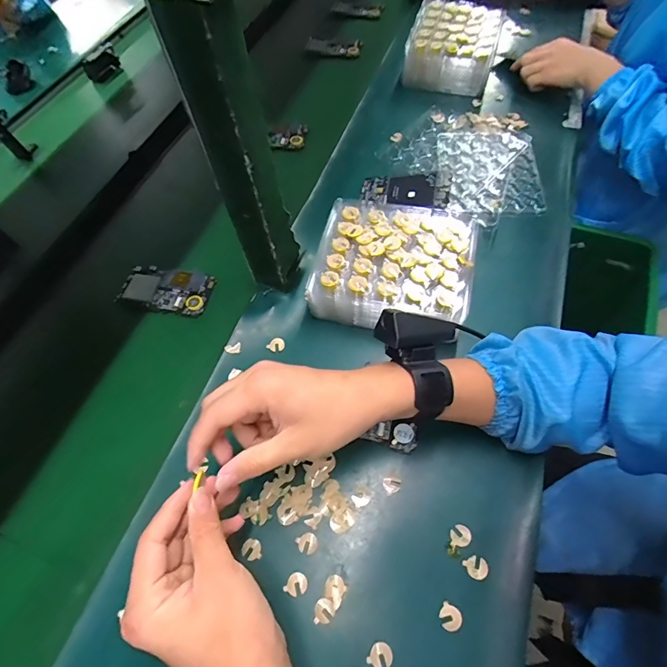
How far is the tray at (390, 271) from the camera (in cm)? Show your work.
Opposite edges: (313, 264), (474, 264)
Real span ≈ 19.2 cm
Span in the image = 474 - 313 = 161 px
Focal length ≈ 400 px
Distance = focal length * real span / span in the image = 400 * 19.2 / 161 = 47.7 cm
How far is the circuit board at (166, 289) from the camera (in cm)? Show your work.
Opposite edges: (124, 284), (210, 296)
Real span ≈ 11.6 cm
Span in the image = sqrt((210 - 124)^2 + (296 - 284)^2) = 87 px
Distance = focal length * real span / span in the image = 400 * 11.6 / 87 = 53.3 cm
